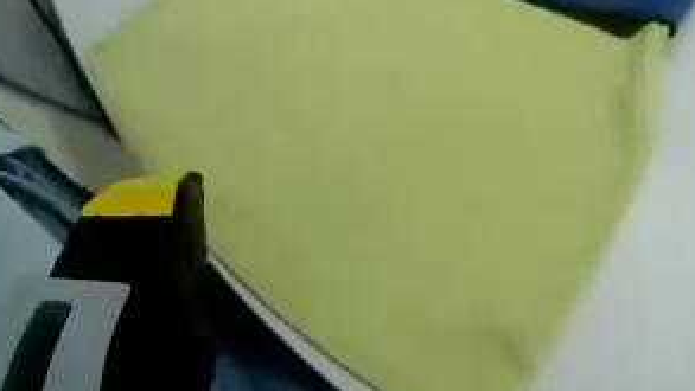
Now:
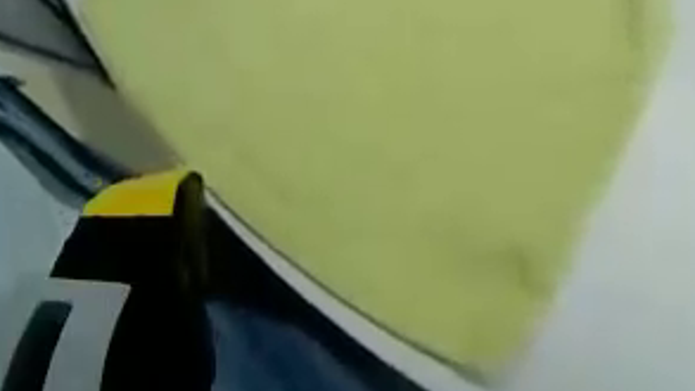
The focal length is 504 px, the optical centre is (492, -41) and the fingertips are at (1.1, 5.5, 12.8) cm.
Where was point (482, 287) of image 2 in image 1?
[471, 363]
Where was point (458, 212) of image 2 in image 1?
[452, 295]
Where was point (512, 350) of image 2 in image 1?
out of view
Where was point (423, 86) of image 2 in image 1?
[422, 176]
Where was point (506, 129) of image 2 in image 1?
[500, 223]
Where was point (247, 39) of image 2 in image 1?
[254, 114]
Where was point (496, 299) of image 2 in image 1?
[485, 374]
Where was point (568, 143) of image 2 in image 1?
[557, 239]
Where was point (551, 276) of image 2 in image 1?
[539, 356]
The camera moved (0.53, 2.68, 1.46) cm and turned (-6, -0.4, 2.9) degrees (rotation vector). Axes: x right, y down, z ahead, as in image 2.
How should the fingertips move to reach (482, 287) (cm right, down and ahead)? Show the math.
In image 1: (471, 363)
Lens distortion: too large to triangulate
Estimated depth ≈ 16.3 cm
Right of the camera ≈ -0.4 cm
Down from the camera ≈ 12.6 cm
From the fingertips = (right, down, depth) − fingertips = (-0.4, 12.6, 16.3) − (1.1, 5.5, 12.8) = (-1.5, 7.1, 3.5) cm
Would the fingertips close on that exact spot? no
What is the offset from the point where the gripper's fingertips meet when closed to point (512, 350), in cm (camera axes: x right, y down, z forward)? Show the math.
In image 1: out of view, so can't triangulate
Estimated depth ≈ 14.4 cm
Right of the camera ≈ 0.7 cm
Down from the camera ≈ 14.4 cm
From the fingertips = (right, down, depth) − fingertips = (0.7, 14.4, 14.4) − (1.1, 5.5, 12.8) = (-0.4, 8.9, 1.6) cm
Would the fingertips close on that exact spot? no
